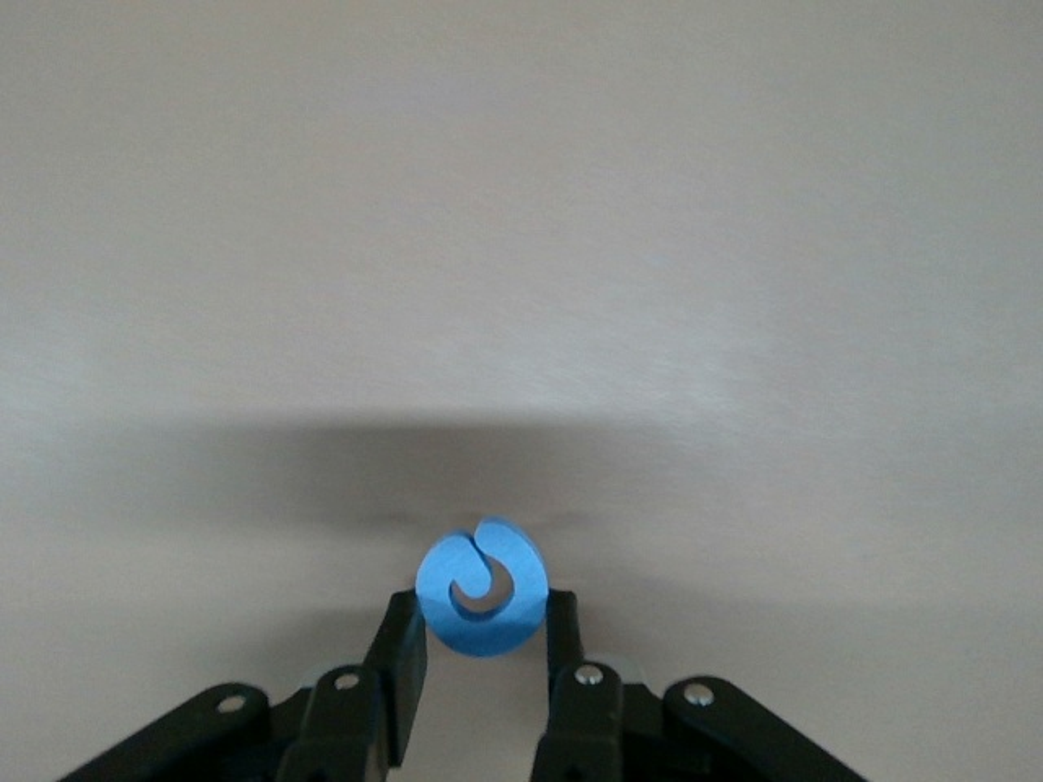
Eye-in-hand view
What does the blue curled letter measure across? 3.0 cm
